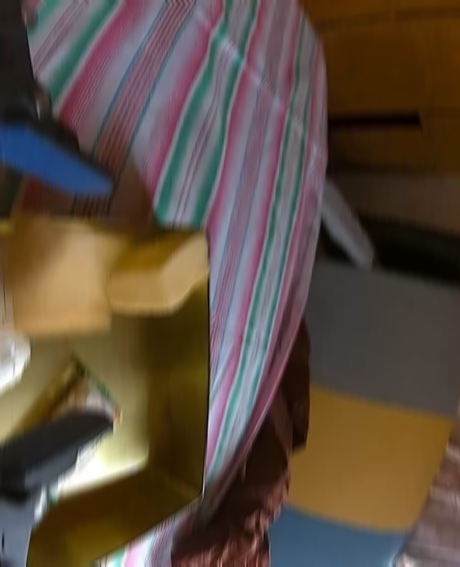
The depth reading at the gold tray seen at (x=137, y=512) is 26.0cm.
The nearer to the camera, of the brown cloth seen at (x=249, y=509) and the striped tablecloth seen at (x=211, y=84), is the striped tablecloth.
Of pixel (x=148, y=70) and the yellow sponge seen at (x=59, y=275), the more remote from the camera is pixel (x=148, y=70).
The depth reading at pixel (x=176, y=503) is 28.1cm.
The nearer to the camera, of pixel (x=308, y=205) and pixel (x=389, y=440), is pixel (x=308, y=205).
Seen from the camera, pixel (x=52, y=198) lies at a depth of 20.7cm.
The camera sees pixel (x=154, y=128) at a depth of 27.0cm.
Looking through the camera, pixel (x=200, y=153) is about 31.9cm away.
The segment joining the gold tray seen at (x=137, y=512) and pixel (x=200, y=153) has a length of 36.4cm.
